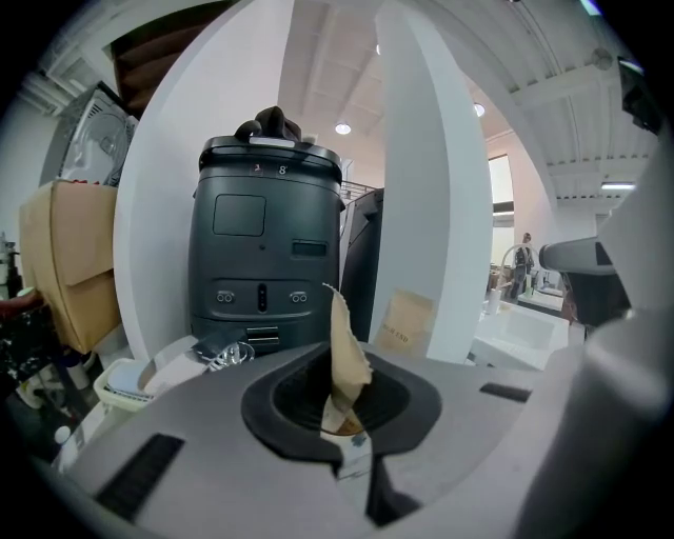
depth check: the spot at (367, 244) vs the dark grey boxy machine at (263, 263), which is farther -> The spot at (367, 244).
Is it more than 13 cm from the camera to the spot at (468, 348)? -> Yep.
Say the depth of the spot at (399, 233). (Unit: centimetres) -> 38.8 cm.
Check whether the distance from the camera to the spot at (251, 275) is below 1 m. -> Yep.
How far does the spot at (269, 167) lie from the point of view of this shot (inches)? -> 16.5 in.
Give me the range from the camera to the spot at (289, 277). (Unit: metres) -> 0.482 m.
